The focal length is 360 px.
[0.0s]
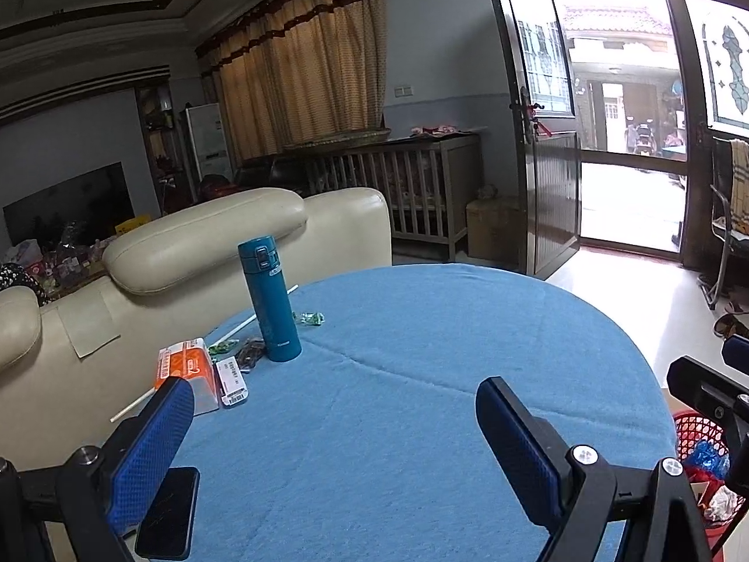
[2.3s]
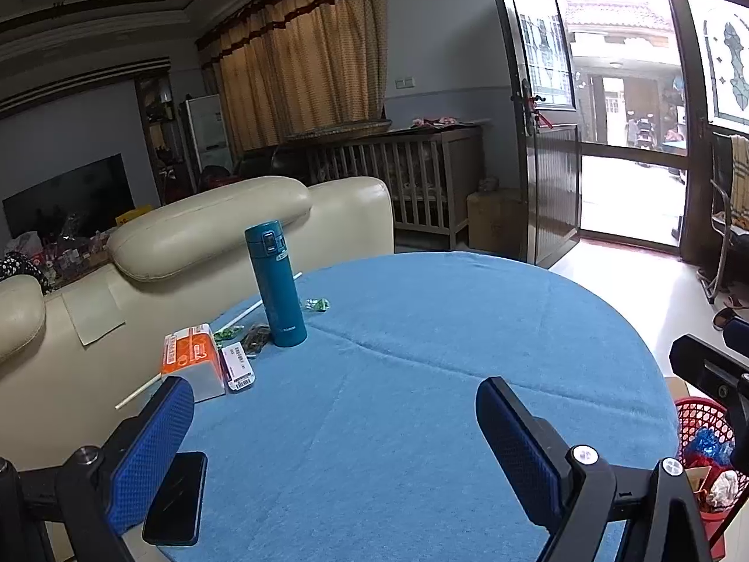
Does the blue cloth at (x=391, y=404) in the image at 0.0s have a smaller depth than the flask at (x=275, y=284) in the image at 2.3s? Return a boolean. True
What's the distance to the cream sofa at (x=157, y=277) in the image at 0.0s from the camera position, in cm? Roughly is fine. 68
